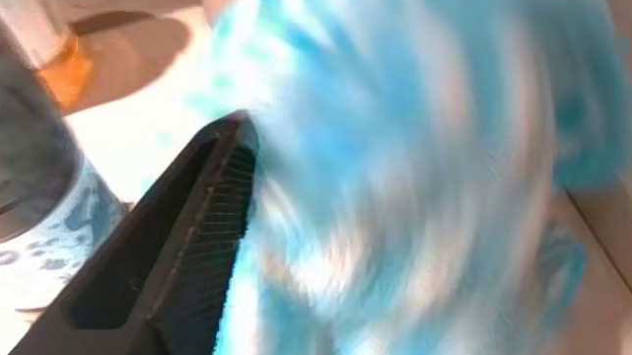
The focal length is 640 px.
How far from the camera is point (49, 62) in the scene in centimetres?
37.2

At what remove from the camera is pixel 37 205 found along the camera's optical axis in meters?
0.246

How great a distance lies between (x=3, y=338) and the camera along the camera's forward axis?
0.328 m

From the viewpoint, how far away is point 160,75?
1.341ft

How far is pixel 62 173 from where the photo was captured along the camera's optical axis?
0.252m

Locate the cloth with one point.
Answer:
(405,196)

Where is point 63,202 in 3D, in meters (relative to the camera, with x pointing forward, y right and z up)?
(0.257, -0.092, -0.009)

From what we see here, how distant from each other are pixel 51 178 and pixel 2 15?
13.0 cm

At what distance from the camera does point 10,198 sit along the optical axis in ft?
0.774

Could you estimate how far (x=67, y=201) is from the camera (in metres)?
0.259

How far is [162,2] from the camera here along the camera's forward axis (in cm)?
44.3

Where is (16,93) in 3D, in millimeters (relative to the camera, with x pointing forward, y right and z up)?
(223, -95, 27)
